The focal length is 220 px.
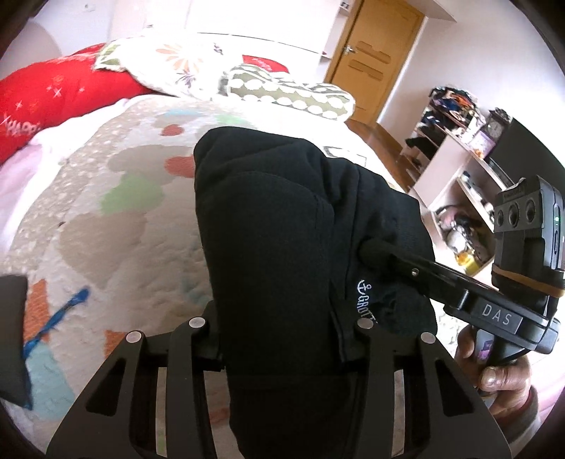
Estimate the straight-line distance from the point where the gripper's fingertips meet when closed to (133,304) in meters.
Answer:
0.145

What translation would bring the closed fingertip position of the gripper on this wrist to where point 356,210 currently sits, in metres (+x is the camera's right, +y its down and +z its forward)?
(0.048, -0.048, 0.000)

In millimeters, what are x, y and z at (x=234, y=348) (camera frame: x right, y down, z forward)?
(-15, 39, 63)

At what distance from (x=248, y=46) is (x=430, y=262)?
2.151 meters

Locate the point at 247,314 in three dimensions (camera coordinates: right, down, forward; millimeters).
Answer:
(-11, 28, 68)

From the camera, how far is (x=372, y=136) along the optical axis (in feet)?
8.006

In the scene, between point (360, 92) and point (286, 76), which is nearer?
point (286, 76)

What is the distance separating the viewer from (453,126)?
130.1cm

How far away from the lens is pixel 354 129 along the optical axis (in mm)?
2394

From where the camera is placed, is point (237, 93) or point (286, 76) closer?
point (237, 93)

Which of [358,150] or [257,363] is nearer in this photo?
[257,363]

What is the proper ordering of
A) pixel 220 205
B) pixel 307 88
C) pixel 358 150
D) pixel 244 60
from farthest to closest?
pixel 244 60 > pixel 307 88 > pixel 358 150 > pixel 220 205

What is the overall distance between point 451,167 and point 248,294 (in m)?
1.709

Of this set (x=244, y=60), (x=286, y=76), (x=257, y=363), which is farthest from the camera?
(x=286, y=76)

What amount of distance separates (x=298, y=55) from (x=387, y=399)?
7.372ft

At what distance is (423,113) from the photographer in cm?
158.1

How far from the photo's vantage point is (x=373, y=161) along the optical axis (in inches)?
19.45

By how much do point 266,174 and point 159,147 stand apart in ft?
1.092

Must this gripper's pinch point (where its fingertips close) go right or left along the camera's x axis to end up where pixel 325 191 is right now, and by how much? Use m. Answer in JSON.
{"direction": "right", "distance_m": 0.027}

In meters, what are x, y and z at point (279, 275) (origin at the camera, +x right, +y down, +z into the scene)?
(0.000, 0.016, 0.075)

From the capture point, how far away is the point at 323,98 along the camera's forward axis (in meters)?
0.574

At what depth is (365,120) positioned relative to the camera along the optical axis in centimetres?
269.3

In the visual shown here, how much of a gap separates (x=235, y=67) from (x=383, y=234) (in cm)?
65.3

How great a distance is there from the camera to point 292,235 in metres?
0.084

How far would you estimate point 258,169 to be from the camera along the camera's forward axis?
10.1 cm

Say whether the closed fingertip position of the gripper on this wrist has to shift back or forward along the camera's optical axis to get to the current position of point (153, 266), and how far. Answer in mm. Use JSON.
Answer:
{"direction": "forward", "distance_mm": 63}

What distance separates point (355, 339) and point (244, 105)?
62.5cm
